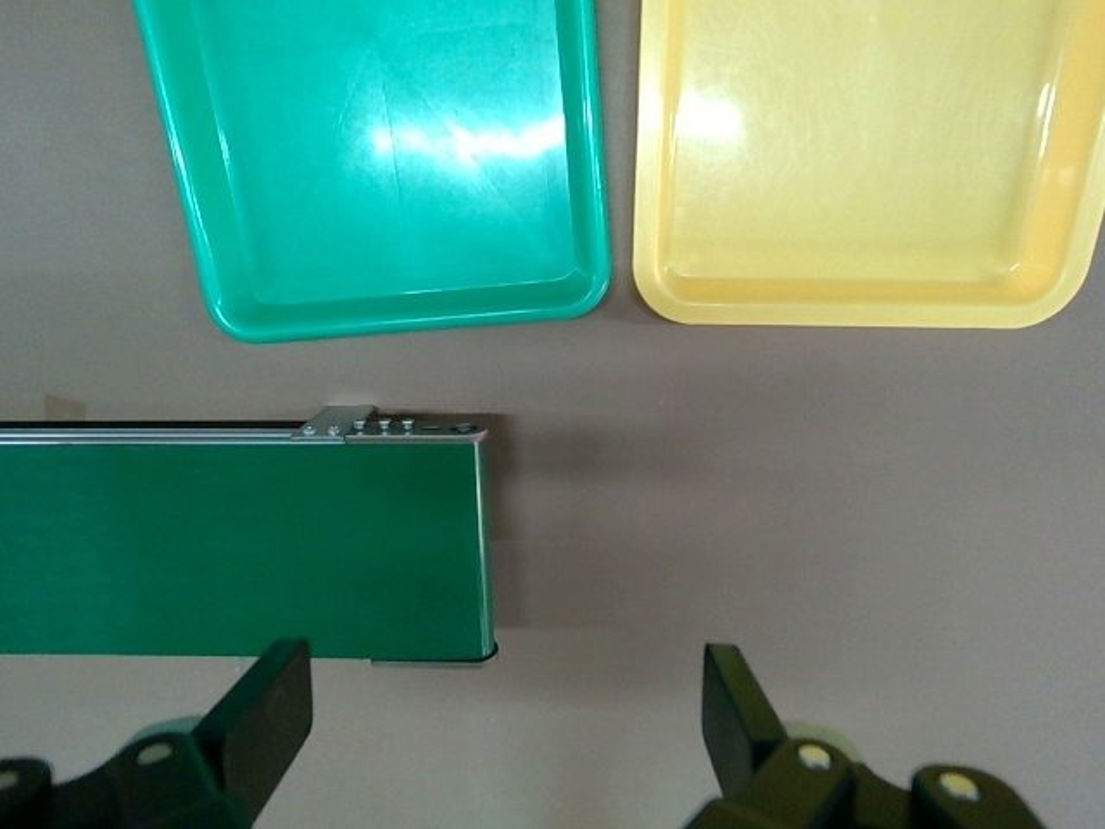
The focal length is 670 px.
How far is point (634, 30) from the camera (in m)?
0.38
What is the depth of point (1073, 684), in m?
0.50
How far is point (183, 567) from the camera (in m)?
0.42
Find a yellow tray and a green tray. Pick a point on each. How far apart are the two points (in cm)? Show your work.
Yellow tray: pixel (857, 163), depth ≈ 39.7 cm
Green tray: pixel (389, 163), depth ≈ 40.8 cm
Gap across the image ≈ 28.2 cm
Depth gap = 40.8 − 39.7 = 1.1 cm
Total distance = √(gap across the image² + depth gap²) = √(28.2² + 1.1²) = 28.2 cm
